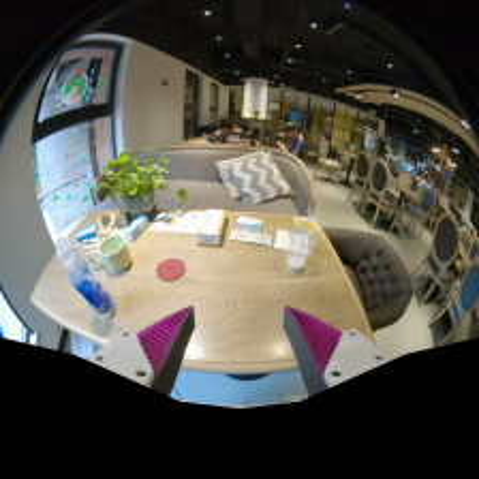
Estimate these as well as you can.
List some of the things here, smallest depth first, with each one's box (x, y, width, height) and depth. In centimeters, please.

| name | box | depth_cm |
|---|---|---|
| light green mug | [90, 235, 43, 41] | 44.5 |
| clear drinking glass | [287, 229, 32, 40] | 49.9 |
| red round coaster | [156, 259, 30, 23] | 52.1 |
| green potted plant | [96, 148, 92, 68] | 59.2 |
| white box | [197, 210, 30, 36] | 59.7 |
| white box | [235, 216, 28, 17] | 71.0 |
| gray tufted armchair | [323, 229, 90, 100] | 80.5 |
| gray zigzag pillow | [227, 152, 66, 53] | 136.5 |
| gray zigzag pillow | [216, 150, 49, 51] | 148.4 |
| gray sofa | [96, 143, 220, 71] | 159.9 |
| wooden dining chair | [359, 160, 41, 71] | 195.0 |
| wooden dining chair | [349, 152, 23, 51] | 232.7 |
| wooden dining chair | [314, 135, 28, 45] | 332.6 |
| white cylindrical lamp | [242, 77, 25, 43] | 393.8 |
| green potted plant | [376, 137, 11, 21] | 418.3 |

